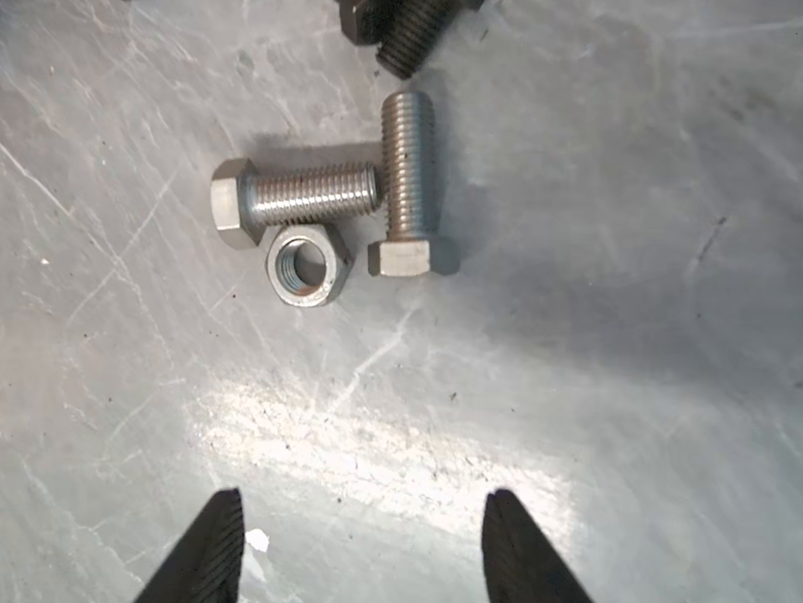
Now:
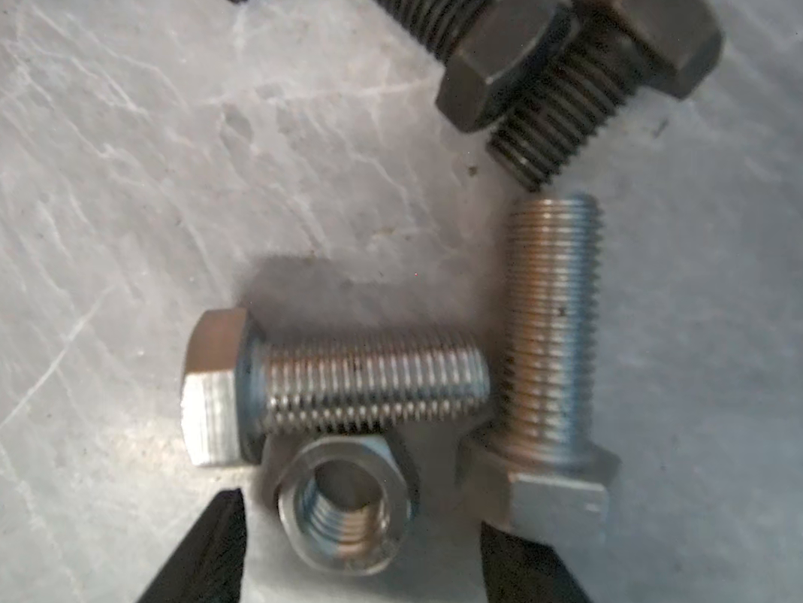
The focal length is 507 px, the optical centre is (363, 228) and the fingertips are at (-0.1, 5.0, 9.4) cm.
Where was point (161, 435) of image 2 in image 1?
[209, 249]
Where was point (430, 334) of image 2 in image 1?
[348, 168]
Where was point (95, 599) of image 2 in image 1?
[175, 354]
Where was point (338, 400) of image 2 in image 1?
[293, 204]
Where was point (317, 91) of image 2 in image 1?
[288, 37]
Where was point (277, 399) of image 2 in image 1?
[261, 204]
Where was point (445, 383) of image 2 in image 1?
[351, 191]
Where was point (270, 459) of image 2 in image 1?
[265, 245]
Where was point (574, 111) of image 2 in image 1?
[416, 30]
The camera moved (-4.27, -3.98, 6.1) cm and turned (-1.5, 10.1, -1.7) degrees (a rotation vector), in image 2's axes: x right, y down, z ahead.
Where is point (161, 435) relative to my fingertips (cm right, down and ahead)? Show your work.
Same point in image 1: (209, 249)
Lens distortion: small
Without the rotation = (209, 249) rotated by (1.5, -10.1, 1.7) degrees = (104, 230)
Parallax in y = 230 - 435 = -205 px
Pixels from centre = 230 - 228 = 2 px
Depth = (focal length * move down - pixels from centre * move ahead) / parallax = (507 * (-3.98) - 2 * 6.1) / (-205) = (-2017.86 - 12.2) / (-205) = -2030.06 / (-205) = 9.9 cm
Right of the camera ≈ -3.9 cm
Down from the camera ≈ 3.8 cm
Offset = (right, down, depth) - fingertips = (-3.9, 3.8, 9.9) - (-0.1, 5.0, 9.4) = (-3.8, -1.2, 0.5) cm
Between the fingers? maybe
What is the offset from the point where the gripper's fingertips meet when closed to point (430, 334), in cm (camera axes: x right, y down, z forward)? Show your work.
Same point in image 1: (348, 168)
Lens distortion: small
Without the rotation = (348, 168) rotated by (1.5, -10.1, 1.7) degrees = (259, 151)
Parallax in y = 151 - 334 = -183 px
Pixels from centre = 151 - 228 = -77 px
Depth = (focal length * move down - pixels from centre * move ahead) / parallax = (507 * (-3.98) - (-77) * 6.1) / (-183) = (-2017.86 - (-469.7)) / (-183) = -1548.16 / (-183) = 8.5 cm
Right of the camera = (x - centre x) * depth / focal length = (430 - 363) * 8.5 / 507 = 1.1 cm
Down from the camera = (y - centre y) * depth / focal length = (334 - 228) * 8.5 / 507 = 1.8 cm
Offset = (right, down, depth) - fingertips = (1.1, 1.8, 8.5) - (-0.1, 5.0, 9.4) = (1.2, -3.2, -0.9) cm
Between the fingers? no
